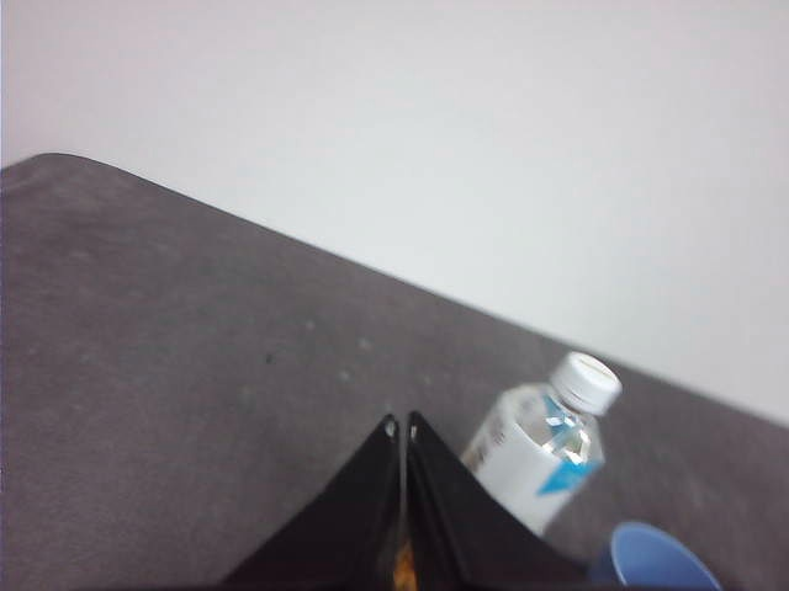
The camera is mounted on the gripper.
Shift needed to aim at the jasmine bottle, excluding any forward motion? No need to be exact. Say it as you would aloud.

seven centimetres to the right / eleven centimetres down

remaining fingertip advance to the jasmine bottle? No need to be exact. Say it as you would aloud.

fourteen centimetres

